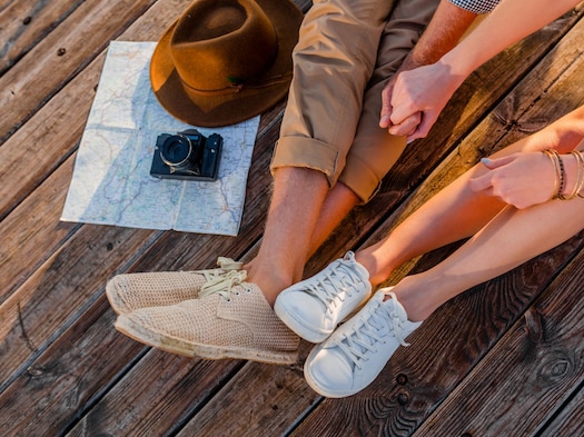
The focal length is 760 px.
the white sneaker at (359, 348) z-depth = 123 cm
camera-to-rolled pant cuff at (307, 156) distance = 125 cm
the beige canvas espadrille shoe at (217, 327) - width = 11 cm
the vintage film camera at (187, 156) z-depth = 137 cm
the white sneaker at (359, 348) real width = 10 cm
